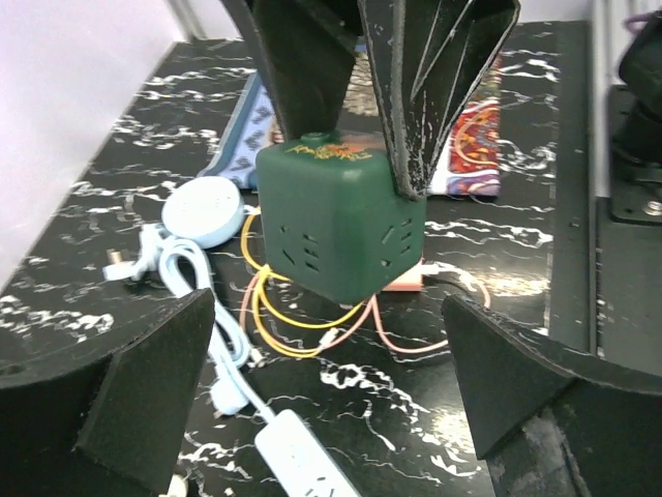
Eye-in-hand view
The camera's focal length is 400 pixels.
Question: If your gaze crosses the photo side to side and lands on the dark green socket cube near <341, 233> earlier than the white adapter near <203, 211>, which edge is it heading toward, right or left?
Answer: Left

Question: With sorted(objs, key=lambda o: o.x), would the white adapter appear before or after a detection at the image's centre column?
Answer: Before

